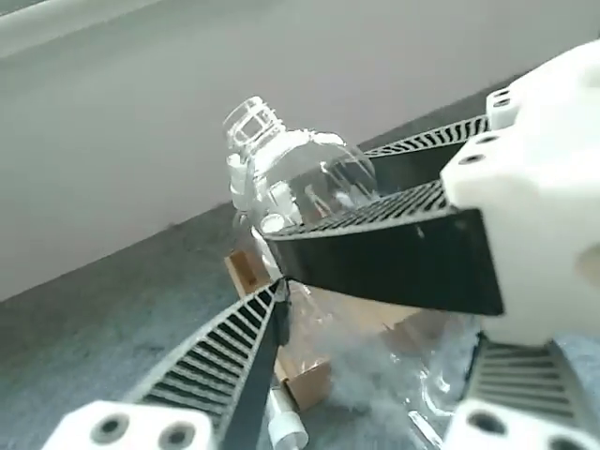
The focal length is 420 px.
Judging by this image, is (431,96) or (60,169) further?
(431,96)

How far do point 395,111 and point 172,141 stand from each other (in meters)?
0.289

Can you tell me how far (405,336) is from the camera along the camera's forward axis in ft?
0.957

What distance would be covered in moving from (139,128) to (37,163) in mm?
111

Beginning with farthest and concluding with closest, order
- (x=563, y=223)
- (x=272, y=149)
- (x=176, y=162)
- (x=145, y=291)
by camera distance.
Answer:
(x=176, y=162), (x=145, y=291), (x=272, y=149), (x=563, y=223)

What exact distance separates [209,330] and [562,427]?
0.250 ft

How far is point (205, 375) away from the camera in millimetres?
93

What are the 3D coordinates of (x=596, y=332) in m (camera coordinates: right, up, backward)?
(0.053, -0.019, -0.076)

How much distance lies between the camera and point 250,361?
100mm

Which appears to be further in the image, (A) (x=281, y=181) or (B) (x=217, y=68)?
(B) (x=217, y=68)

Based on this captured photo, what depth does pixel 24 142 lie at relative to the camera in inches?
17.15

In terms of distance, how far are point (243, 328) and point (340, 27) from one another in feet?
1.486

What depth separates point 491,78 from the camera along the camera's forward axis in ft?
1.932

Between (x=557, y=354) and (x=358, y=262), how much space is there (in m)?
0.043

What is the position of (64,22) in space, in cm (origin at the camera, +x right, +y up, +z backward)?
(-21.2, 18.2, -38.1)

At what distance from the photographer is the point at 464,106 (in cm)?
56.0

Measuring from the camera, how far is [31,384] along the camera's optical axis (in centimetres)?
38.2

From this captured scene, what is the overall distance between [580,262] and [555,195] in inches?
0.50

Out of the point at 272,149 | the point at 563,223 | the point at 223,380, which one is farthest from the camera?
the point at 272,149

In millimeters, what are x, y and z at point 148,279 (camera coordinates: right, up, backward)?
(-161, -59, -453)

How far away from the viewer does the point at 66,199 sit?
0.480 metres

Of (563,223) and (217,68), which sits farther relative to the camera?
(217,68)

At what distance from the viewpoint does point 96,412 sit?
7.6cm
